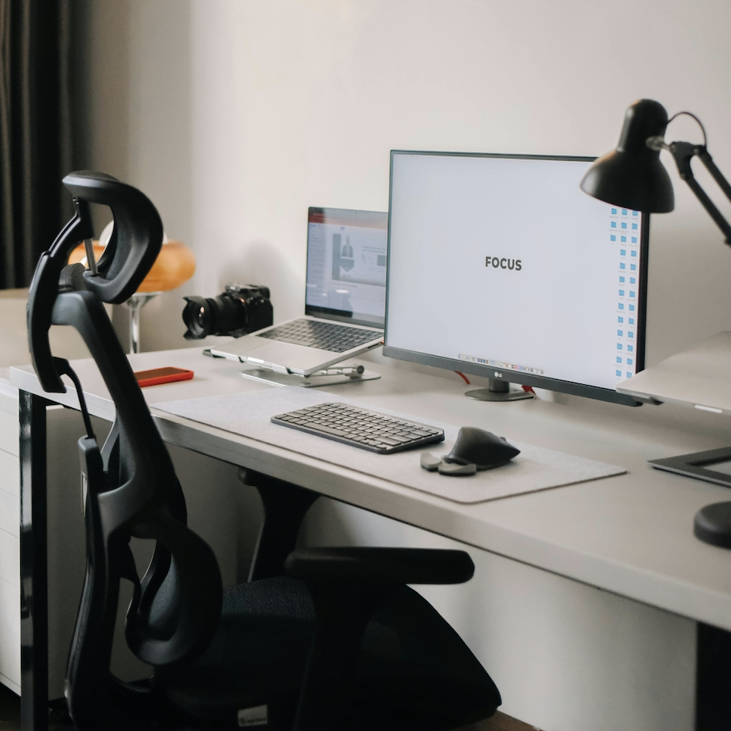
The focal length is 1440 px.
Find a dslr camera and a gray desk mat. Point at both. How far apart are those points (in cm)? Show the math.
Dslr camera: at (229, 312), depth ≈ 284.9 cm
Gray desk mat: at (387, 465), depth ≈ 206.0 cm
Offset in the image plane ≈ 39.2 cm
Depth offset = 284.9 - 206.0 = 78.9 cm
Total distance = sqrt(offset in the image plane^2 + depth offset^2) = sqrt(39.2^2 + 78.9^2) = 88.1 cm
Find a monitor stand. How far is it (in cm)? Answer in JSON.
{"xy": [498, 392], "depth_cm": 252.6}
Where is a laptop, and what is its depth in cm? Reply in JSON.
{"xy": [329, 297], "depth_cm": 282.3}
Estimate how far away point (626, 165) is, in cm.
196.2
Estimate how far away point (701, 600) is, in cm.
170.1
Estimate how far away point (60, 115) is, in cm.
354.3
